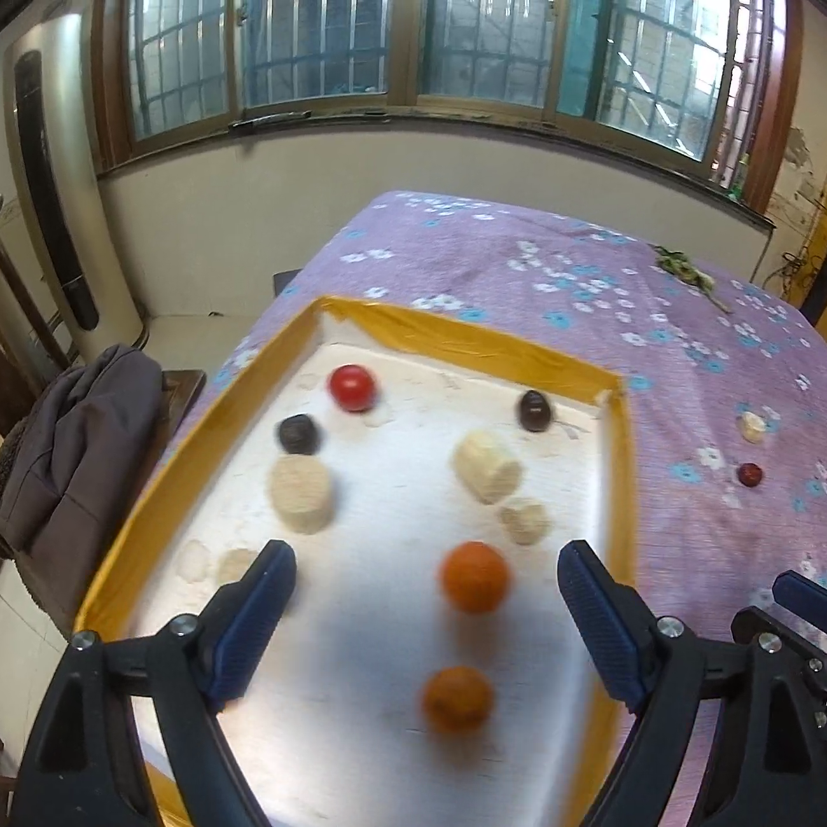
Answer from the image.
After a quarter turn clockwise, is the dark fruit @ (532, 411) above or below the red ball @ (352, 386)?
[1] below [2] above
[1]
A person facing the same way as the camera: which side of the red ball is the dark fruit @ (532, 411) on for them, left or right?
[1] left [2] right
[2]
